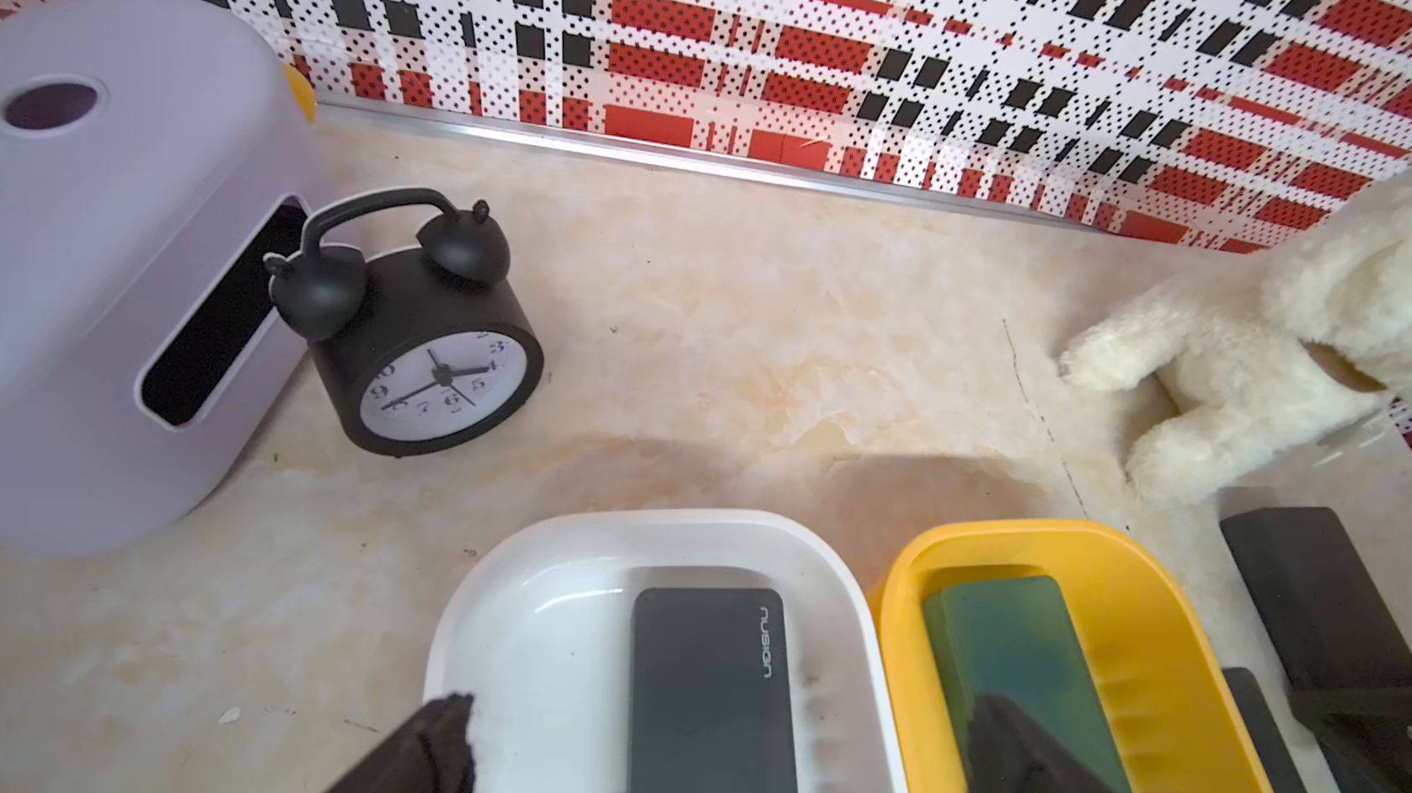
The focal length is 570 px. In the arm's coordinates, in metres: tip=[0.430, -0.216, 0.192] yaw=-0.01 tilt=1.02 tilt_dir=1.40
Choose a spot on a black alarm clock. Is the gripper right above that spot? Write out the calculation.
Black alarm clock: pixel (430, 344)
Where the gripper would land: (622, 746)
Offset right in the image ≈ -0.090 m
Offset up in the image ≈ 0.128 m
Image right, in the arm's axes = (cos(yaw), sin(yaw)) = (cos(-0.01), sin(-0.01)) = (1.000, -0.010)
Image up, in the arm's axes = (-sin(yaw), cos(yaw)) = (0.010, 1.000)
Move = offset right × image right + offset up × image up = -0.090 × (1.000, -0.010) + 0.128 × (0.010, 1.000) = (-0.089, 0.129) m
Target = tip + move = (0.430, -0.216) + (-0.089, 0.129) = (0.341, -0.087) m
Distance to move = √((-0.089)² + 0.129²) = 0.157 m
Lined up (within 0.02 m)? 0.157 ≥ 0.02, so no
